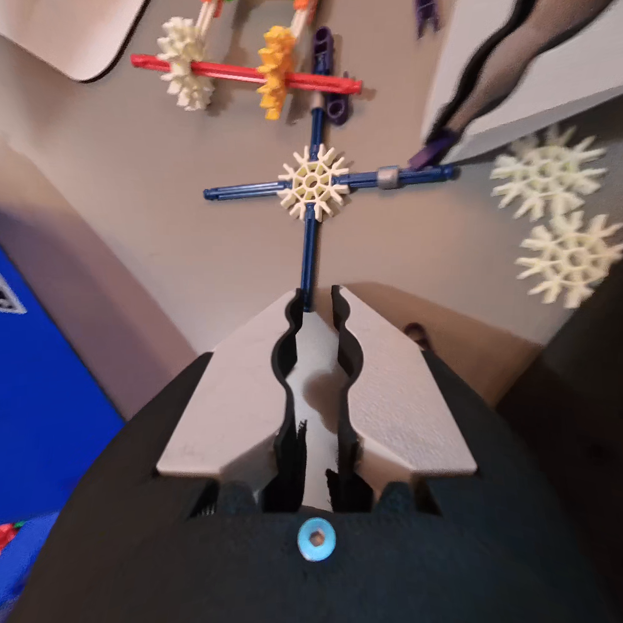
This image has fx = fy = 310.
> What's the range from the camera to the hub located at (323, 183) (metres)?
0.160 m
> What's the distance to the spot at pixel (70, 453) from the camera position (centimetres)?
14.7 cm
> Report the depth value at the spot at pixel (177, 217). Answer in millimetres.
193 mm
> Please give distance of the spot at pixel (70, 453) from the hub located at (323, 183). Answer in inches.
7.0 in
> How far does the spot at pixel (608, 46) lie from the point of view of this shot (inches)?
3.3 in
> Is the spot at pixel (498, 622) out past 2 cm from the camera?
yes
